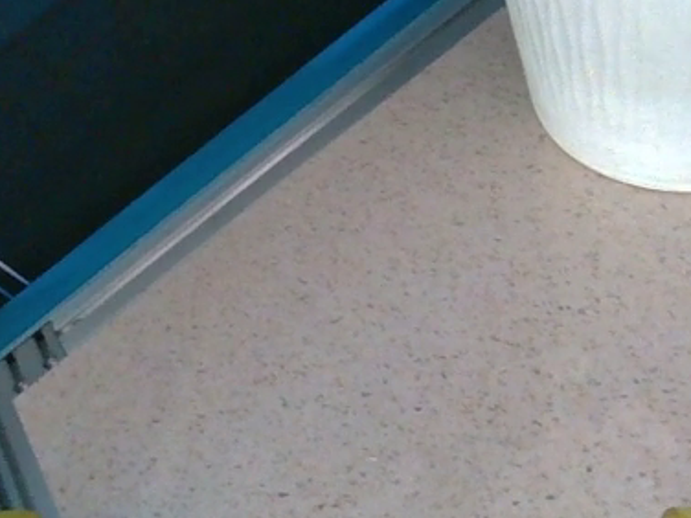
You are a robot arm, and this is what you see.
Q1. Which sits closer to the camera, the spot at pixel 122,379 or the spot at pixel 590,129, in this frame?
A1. The spot at pixel 590,129.

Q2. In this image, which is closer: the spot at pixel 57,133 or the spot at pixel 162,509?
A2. The spot at pixel 162,509.

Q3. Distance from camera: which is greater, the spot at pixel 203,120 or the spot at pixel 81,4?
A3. The spot at pixel 203,120.

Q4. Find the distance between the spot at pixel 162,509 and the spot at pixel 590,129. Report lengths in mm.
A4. Roughly 357 millimetres.

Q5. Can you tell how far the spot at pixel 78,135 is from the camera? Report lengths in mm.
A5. Roughly 560 millimetres.

